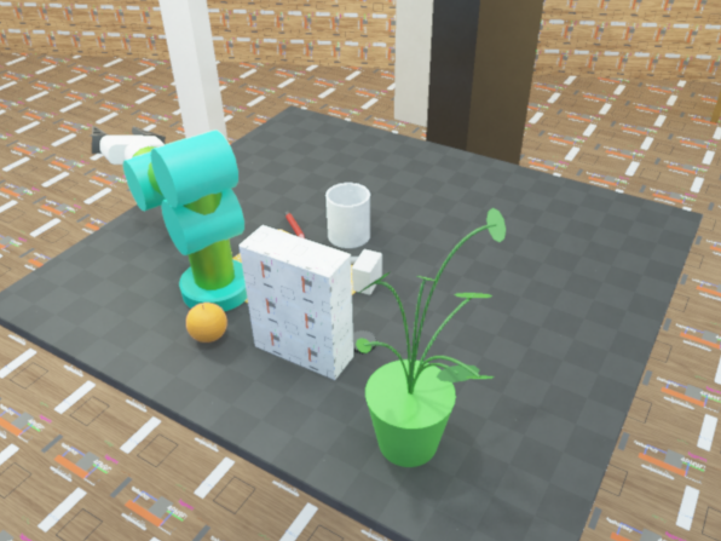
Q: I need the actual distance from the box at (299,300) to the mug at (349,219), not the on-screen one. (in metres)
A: 0.35 meters
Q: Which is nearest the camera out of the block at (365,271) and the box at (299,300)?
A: the box
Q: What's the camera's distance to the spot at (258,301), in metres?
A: 1.08 meters
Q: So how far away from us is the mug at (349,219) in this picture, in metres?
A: 1.34 meters
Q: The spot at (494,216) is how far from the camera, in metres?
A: 0.79 meters
